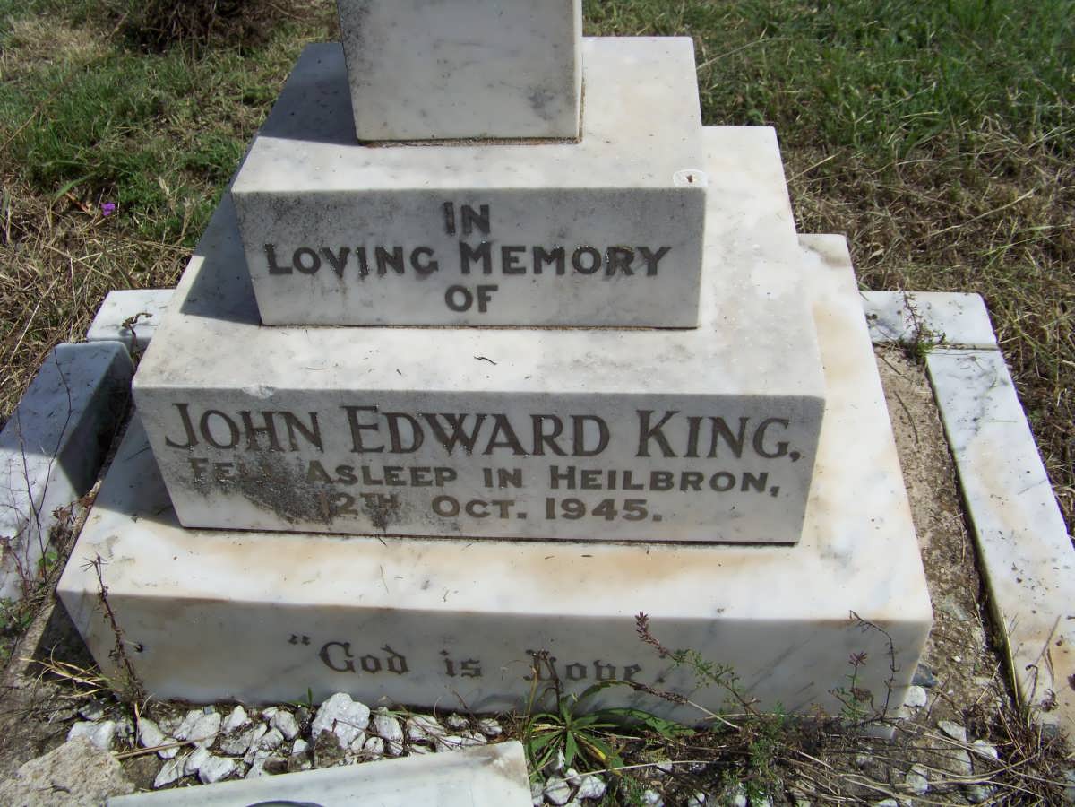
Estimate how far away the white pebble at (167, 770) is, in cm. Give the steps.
Endpoints: (153, 783), (184, 762)
Real size ≈ 3.2 cm
Apparent size = √((184 − 153)² + (783 − 762)²) = 37 px
Focal length ≈ 1120 px
Distance from the camera = focal length × real size ÷ apparent size = 1120 × 3.2 ÷ 37 = 96.9 cm
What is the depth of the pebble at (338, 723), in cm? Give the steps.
Endpoints: (336, 693), (316, 741)
Real size ≈ 4.9 cm
Apparent size = √((336 − 316)² + (741 − 693)²) = 52 px
Distance from the camera = focal length × real size ÷ apparent size = 1120 × 4.9 ÷ 52 = 105.5 cm
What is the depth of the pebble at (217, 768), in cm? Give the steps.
Endpoints: (199, 767), (237, 767)
Real size ≈ 3.2 cm
Apparent size = 237 − 199 = 38 px
Distance from the camera = focal length × real size ÷ apparent size = 1120 × 3.2 ÷ 38 = 94.3 cm
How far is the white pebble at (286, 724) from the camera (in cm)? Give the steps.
Endpoints: (273, 713), (298, 734)
Real size ≈ 3.2 cm
Apparent size = √((298 − 273)² + (734 − 713)²) = 33 px
Distance from the camera = focal length × real size ÷ apparent size = 1120 × 3.2 ÷ 33 = 108.6 cm
